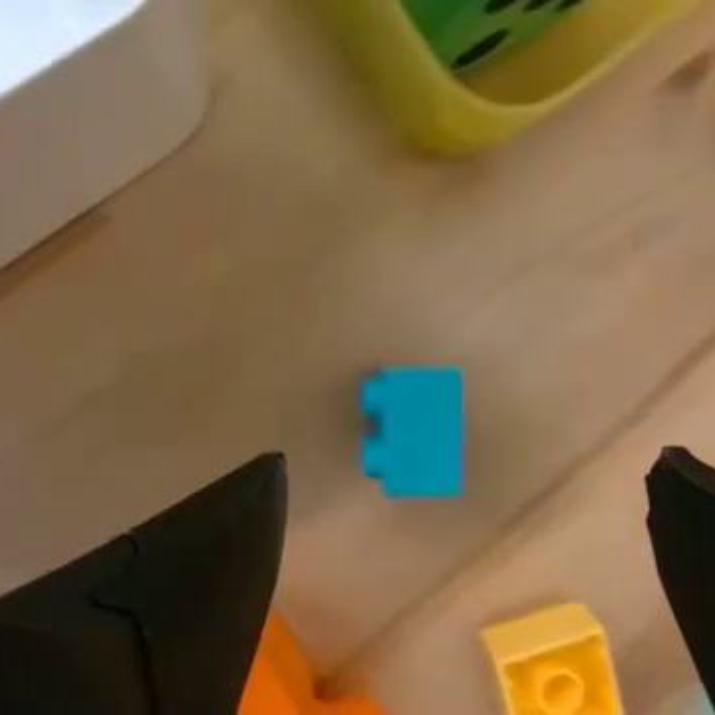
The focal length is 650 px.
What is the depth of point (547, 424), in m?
0.195
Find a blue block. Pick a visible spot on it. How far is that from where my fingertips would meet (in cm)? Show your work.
Where the fingertips would meet: pixel (466, 476), depth ≈ 11.0 cm
Blue block: pixel (416, 429), depth ≈ 15.8 cm
Ahead = object depth − fingertip depth = 15.8 − 11.0 = 4.8 cm
Right of the fingertips ≈ -0.8 cm
Down from the fingertips ≈ -0.3 cm
Total distance = √(ahead² + right² + down²) = √(4.8² + (-0.8)² + (-0.3)²) = 4.9 cm
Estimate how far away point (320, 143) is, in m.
0.183
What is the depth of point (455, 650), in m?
0.196
